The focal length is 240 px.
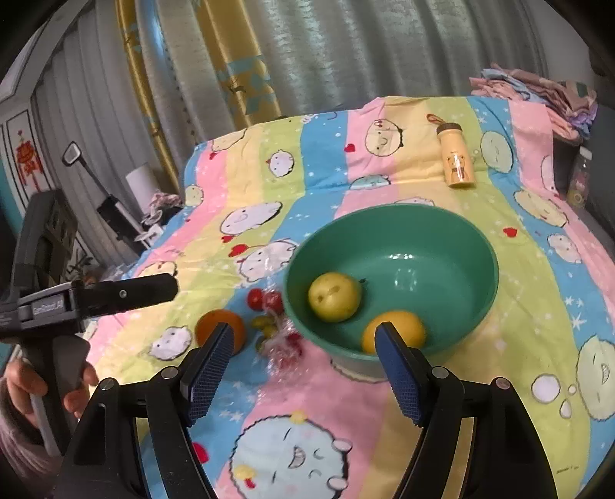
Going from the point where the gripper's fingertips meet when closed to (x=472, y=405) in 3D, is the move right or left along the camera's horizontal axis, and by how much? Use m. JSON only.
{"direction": "right", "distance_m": 0.057}

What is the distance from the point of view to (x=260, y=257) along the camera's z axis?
1.368ft

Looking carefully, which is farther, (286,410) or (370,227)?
(370,227)

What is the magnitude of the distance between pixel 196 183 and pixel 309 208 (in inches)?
17.41

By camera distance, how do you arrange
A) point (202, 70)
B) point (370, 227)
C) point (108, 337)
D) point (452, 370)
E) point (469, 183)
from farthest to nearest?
point (202, 70)
point (469, 183)
point (108, 337)
point (370, 227)
point (452, 370)

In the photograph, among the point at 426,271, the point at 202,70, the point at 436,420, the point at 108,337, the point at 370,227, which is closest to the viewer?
the point at 436,420

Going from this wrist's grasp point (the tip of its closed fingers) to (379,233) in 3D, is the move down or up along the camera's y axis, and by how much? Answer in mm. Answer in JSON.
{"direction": "up", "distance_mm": 74}

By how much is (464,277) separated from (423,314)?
2.51 inches

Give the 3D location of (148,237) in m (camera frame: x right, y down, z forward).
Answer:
(-0.582, -0.096, 0.741)

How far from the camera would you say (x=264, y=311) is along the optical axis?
30.9cm

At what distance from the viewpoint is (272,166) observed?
2.021ft

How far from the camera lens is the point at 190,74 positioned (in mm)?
776

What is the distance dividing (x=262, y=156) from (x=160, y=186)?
0.982 m

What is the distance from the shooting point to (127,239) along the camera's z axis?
1.219 meters

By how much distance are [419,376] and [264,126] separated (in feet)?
2.350

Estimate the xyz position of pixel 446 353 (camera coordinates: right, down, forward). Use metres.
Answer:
(0.102, 0.066, 0.141)

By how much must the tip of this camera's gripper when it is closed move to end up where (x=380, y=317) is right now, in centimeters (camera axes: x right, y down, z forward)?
(6.4, 1.1, 6.6)

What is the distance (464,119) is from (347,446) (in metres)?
0.655

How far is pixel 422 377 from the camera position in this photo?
2.76 inches

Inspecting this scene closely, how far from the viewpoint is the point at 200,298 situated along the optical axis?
0.373 meters

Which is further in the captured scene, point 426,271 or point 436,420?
point 426,271

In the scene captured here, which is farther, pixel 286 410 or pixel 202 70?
pixel 202 70

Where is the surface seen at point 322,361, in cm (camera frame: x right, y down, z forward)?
(1.7, 10.2, 22.9)

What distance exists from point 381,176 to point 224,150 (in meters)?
0.480

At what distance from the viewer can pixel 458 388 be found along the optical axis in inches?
2.41

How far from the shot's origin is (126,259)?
5.416 feet

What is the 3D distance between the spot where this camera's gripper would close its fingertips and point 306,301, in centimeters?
12.2
